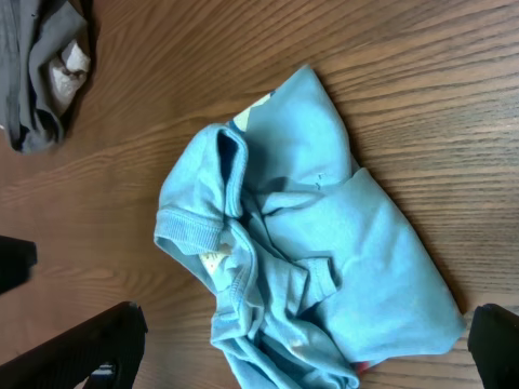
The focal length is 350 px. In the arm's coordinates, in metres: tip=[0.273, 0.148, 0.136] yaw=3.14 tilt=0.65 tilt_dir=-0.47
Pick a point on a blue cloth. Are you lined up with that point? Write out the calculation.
Blue cloth: at (282, 226)
Going straight down, the gripper lands at: (442, 221)
Error right in the image ≈ -0.093 m
Error up in the image ≈ -0.008 m
Image right, in the arm's axes = (cos(yaw), sin(yaw)) = (cos(3.14), sin(3.14)) = (-1.000, 0.002)
Image up, in the arm's axes = (-sin(yaw), cos(yaw)) = (-0.002, -1.000)
Move = error right × image right + error up × image up = -0.093 × (-1.000, 0.002) + (-0.008) × (-0.002, -1.000) = (0.093, 0.008) m
Target = tip + move = (0.273, 0.148) + (0.093, 0.008) = (0.366, 0.156) m
Distance to move = √(0.093² + 0.008²) = 0.093 m
Lined up (within 0.02 m)? 0.093 ≥ 0.02, so no
